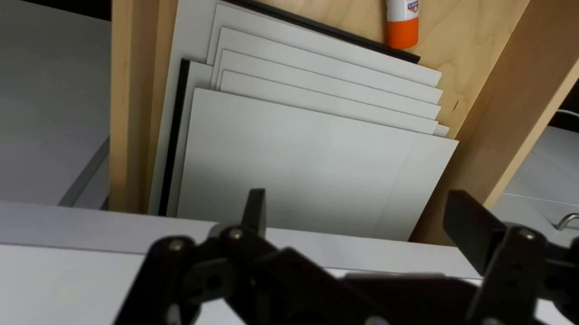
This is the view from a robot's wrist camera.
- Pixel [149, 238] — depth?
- 22.6 centimeters
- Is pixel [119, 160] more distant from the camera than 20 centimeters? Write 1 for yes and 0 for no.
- 1
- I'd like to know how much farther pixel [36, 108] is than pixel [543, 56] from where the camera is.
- 7.2 centimeters
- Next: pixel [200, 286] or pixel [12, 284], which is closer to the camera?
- Pixel [200, 286]
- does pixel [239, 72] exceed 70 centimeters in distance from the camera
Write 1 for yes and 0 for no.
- 0
